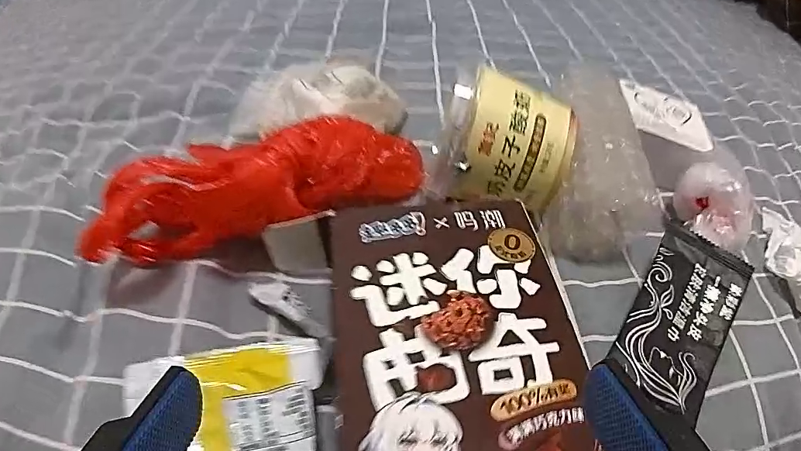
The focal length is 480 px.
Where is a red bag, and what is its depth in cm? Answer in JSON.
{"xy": [319, 164], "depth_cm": 23.4}
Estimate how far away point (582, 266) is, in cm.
25.0
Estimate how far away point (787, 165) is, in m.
0.334
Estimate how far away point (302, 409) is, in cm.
18.2
